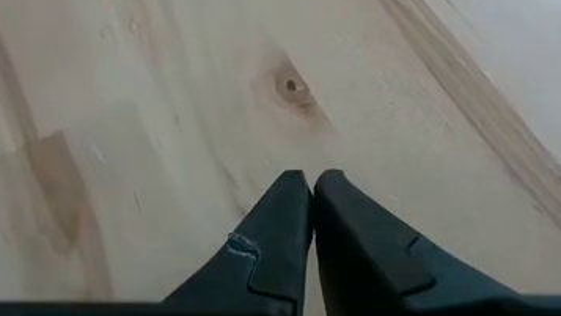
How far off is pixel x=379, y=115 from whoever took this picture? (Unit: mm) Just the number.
136

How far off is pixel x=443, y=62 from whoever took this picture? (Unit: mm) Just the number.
141

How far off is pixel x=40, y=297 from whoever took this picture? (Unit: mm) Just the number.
123

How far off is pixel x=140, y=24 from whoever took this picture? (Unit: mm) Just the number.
149

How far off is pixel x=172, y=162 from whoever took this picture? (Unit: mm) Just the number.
134

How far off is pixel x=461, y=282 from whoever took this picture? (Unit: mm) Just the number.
65

